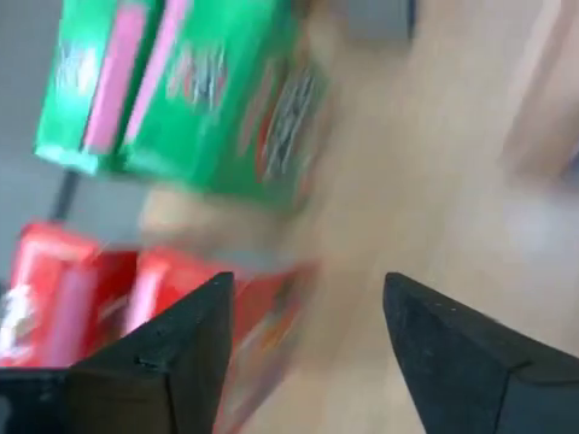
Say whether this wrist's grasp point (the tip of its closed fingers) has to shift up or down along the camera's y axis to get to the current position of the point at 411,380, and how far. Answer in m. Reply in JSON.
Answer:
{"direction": "down", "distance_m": 0.017}

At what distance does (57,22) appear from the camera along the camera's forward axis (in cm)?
160.8

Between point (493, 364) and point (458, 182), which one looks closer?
point (493, 364)

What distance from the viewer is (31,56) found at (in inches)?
64.73

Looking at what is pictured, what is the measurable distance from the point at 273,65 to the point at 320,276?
0.443ft

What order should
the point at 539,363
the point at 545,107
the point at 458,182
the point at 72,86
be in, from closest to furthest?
the point at 539,363 → the point at 72,86 → the point at 458,182 → the point at 545,107

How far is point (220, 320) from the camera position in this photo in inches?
3.40

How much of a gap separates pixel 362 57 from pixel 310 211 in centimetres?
9.7

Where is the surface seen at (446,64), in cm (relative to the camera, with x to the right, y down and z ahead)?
(8.8, -8.5, 22.2)

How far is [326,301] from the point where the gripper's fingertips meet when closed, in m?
0.13

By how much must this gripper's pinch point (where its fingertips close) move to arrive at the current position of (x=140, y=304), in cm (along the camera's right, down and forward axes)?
(-5.9, 1.1, 2.6)

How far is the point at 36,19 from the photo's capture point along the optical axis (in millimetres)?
1643

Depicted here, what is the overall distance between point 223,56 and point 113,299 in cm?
10.5

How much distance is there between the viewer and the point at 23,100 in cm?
165.1

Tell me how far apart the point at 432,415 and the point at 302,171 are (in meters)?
0.15

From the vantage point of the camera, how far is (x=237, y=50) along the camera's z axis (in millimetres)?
126

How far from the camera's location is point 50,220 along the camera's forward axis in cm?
158.1

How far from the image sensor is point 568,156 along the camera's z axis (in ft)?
1.08

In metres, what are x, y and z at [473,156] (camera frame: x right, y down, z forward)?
(0.100, -0.033, 0.215)

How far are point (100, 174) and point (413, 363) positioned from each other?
126 millimetres

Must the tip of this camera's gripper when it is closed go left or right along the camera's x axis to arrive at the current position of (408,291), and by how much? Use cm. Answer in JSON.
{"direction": "right", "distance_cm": 2.2}

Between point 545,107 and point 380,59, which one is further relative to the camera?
point 545,107

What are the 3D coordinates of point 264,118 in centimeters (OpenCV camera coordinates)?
(-1.0, -3.8, 15.1)

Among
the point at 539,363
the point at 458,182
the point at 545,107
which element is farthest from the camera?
the point at 545,107

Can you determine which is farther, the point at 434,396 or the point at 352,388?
the point at 352,388

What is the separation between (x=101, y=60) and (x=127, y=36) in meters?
0.01

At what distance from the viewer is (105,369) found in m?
0.06
